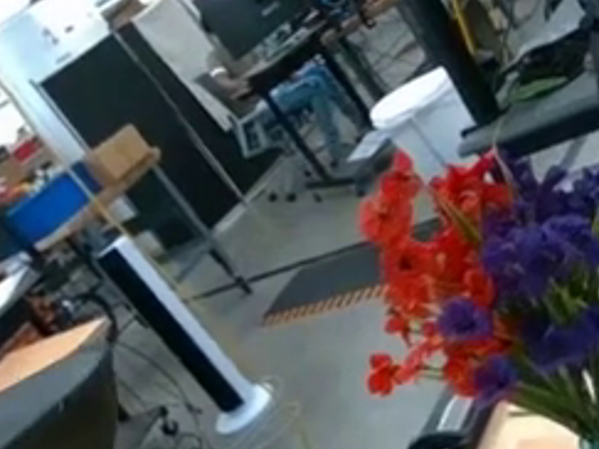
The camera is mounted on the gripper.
Q1. i need the depth for the surface at <422, 112>
[m]
A1. ~3.54 m

Q2. i need the depth for the surface at <240, 250>
[m]
A2. ~5.55 m

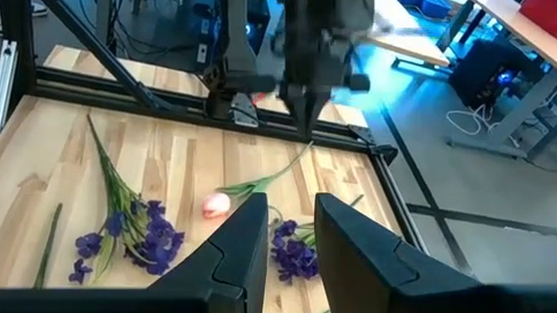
Q3. i need the depth for the surface at <554, 102>
[m]
A3. ~2.95 m

Q4. i need the depth for the surface at <447, 201>
[m]
A4. ~2.29 m

